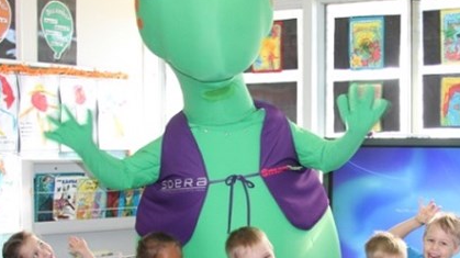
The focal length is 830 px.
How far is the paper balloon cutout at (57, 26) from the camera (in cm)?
392.0
